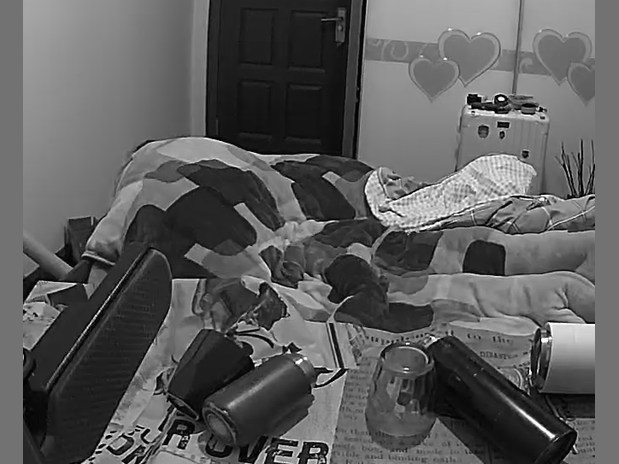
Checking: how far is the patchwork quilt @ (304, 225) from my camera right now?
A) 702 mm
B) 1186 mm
B
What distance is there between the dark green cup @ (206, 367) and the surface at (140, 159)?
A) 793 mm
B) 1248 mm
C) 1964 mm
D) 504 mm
A
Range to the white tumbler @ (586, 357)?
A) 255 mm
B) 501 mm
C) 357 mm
B
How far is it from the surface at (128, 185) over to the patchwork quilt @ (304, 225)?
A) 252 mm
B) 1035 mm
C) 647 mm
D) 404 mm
D
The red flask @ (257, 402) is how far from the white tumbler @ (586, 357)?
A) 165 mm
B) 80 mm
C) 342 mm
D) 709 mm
C
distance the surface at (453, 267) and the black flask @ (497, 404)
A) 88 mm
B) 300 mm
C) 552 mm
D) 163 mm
C
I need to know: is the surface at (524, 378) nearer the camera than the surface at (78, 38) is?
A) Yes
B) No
A
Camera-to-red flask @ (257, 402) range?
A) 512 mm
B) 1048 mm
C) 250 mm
A
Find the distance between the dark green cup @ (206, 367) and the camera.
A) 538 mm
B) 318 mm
A
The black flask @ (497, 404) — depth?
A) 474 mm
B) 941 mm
A
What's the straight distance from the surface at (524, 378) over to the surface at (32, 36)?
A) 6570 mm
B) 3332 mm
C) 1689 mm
C
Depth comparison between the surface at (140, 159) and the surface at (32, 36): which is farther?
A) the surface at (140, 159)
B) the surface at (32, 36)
B
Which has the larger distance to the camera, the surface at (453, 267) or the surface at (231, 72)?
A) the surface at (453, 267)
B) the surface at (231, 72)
B
